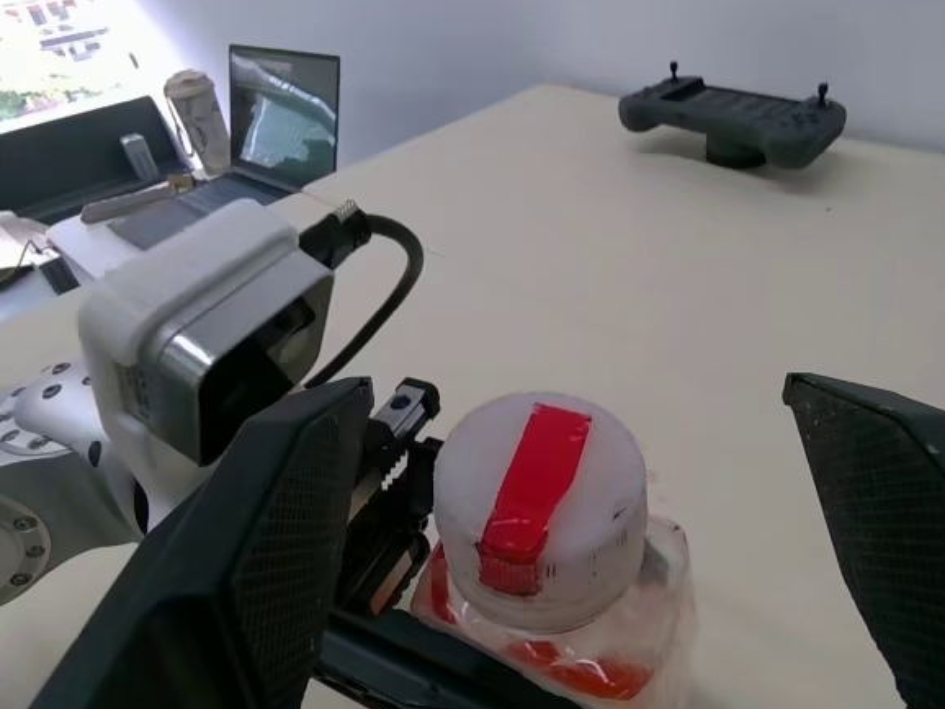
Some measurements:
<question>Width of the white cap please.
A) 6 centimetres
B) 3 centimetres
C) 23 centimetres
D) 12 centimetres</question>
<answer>B</answer>
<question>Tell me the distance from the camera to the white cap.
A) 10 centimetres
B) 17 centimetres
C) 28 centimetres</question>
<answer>A</answer>
